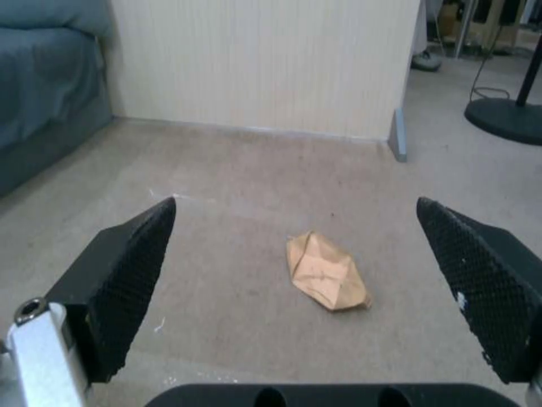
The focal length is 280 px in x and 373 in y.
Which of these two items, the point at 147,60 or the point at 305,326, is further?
the point at 147,60

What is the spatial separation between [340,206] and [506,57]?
2848 mm

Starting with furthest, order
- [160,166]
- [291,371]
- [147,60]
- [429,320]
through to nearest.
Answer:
[147,60] > [160,166] > [429,320] > [291,371]

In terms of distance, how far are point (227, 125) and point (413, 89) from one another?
1.223 metres

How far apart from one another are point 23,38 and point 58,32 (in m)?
0.113

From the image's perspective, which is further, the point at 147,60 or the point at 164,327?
the point at 147,60

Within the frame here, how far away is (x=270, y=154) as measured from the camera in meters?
1.049

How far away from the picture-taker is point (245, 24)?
1.047 meters

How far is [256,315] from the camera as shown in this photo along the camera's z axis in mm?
548

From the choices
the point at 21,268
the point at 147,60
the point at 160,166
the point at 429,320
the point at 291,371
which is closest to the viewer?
the point at 291,371

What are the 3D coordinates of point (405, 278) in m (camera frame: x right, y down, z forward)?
(0.304, 0.130, 0.629)

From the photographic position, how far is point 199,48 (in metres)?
1.105

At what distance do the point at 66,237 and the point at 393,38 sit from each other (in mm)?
1149

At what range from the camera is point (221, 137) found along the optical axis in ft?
3.735

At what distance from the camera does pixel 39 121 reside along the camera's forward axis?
861 mm

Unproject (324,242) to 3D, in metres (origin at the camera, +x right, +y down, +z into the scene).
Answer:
(0.116, 0.065, 0.610)

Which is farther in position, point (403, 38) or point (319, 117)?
point (319, 117)

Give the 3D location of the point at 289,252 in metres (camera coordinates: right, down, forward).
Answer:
(0.041, 0.086, 0.645)

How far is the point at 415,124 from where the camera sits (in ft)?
4.336

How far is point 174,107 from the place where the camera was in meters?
1.229

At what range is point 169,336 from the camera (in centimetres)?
51.2

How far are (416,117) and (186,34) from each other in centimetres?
112.7

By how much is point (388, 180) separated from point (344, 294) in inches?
20.03
